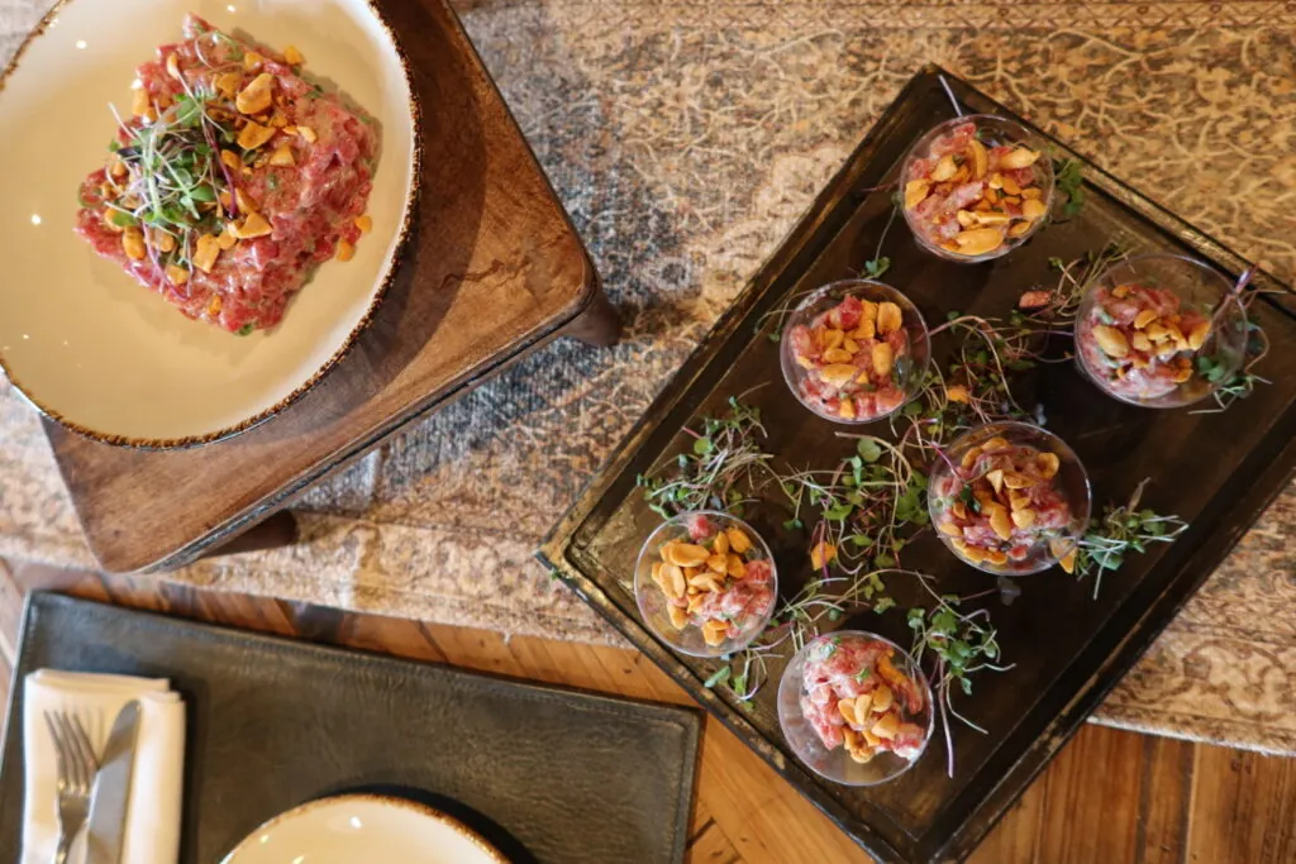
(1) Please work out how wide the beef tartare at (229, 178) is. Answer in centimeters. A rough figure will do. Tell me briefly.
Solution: Around 10 cm, I'd say.
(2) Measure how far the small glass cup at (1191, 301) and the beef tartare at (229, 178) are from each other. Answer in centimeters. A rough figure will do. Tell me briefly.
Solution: That's roughly 35 cm.
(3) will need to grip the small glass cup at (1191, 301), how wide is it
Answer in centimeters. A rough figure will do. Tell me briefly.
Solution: I'd put it at 6 cm.
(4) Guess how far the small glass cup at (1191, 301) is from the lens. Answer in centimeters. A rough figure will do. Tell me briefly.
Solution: Maybe 36 cm.
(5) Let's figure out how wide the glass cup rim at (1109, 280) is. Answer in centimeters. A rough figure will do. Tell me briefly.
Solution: Probably around 6 cm.
